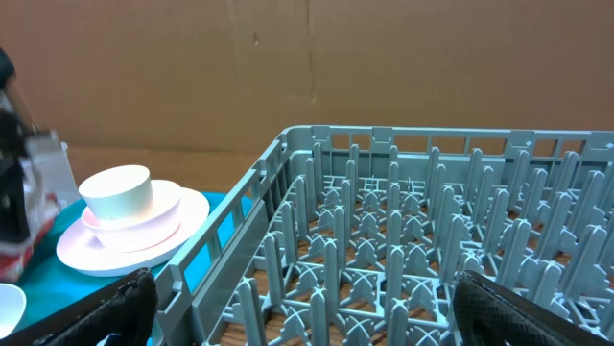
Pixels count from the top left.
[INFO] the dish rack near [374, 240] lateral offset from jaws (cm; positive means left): -7.4
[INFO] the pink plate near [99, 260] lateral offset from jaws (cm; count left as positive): +23.6
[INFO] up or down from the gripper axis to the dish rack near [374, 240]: down
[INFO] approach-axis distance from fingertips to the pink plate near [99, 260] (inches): 8.1
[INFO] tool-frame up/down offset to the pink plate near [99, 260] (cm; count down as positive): +16.8
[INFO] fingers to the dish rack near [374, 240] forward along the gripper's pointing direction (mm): 201
